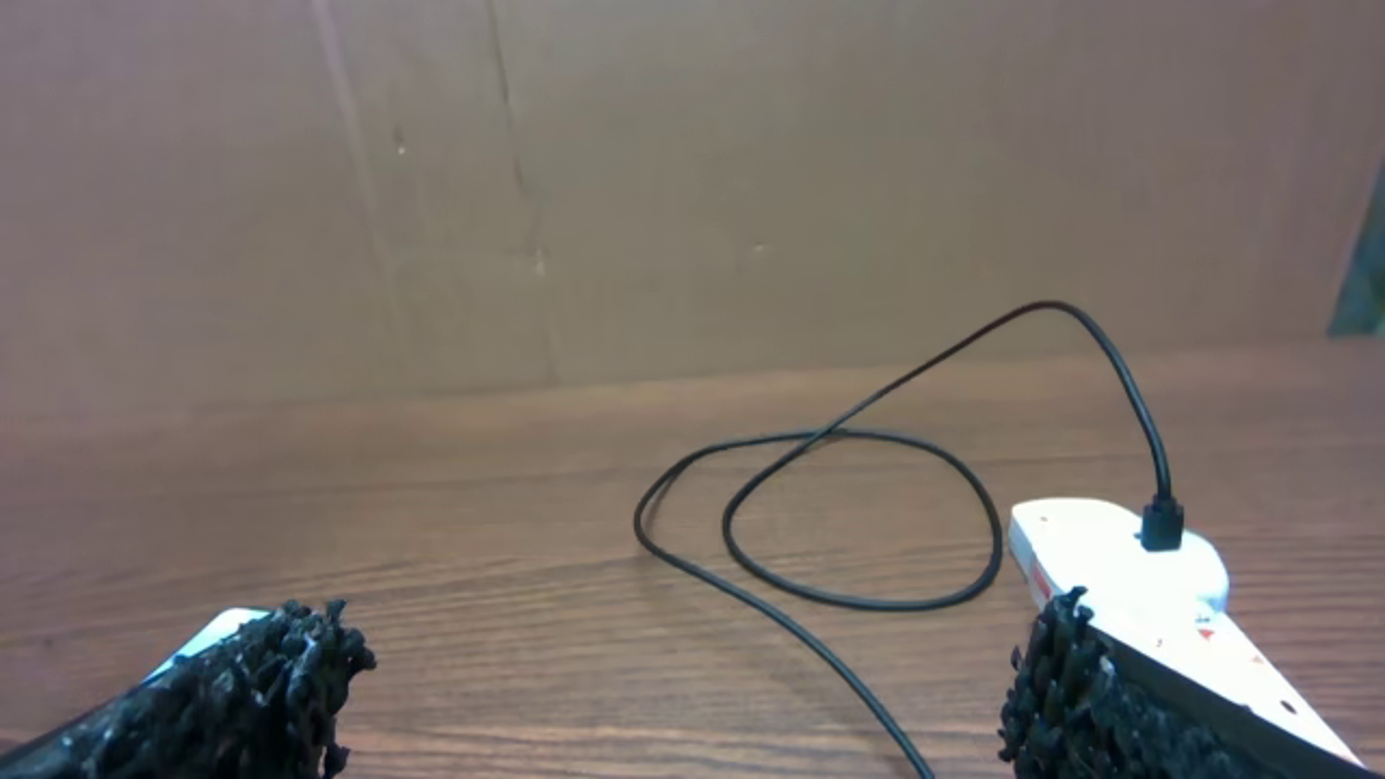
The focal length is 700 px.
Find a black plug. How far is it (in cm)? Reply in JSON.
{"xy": [1161, 529], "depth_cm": 28.7}
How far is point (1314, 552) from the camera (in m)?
0.344
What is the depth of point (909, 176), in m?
0.545
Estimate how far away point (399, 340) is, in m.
0.643
